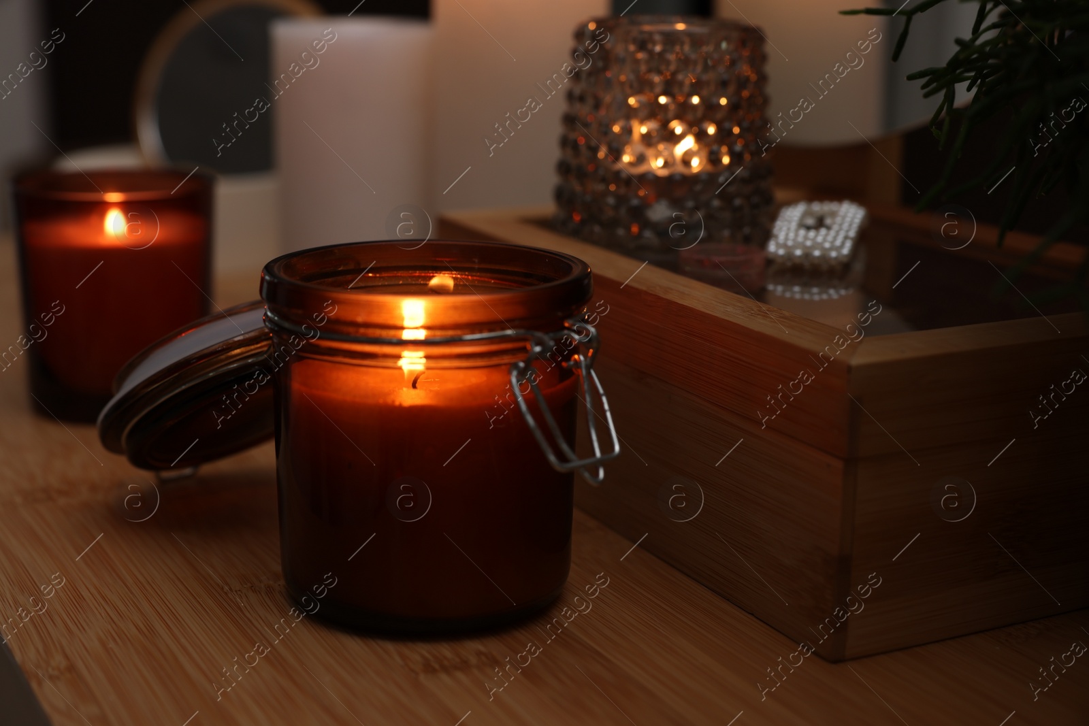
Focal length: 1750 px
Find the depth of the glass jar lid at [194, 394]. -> 517 millimetres, roughly.
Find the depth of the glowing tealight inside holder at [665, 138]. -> 610 millimetres, roughly.
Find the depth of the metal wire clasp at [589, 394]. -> 471 millimetres, roughly.
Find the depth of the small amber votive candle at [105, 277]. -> 623 millimetres, roughly.
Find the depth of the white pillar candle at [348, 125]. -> 758 millimetres, roughly.
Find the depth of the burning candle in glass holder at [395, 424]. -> 466 millimetres, roughly.
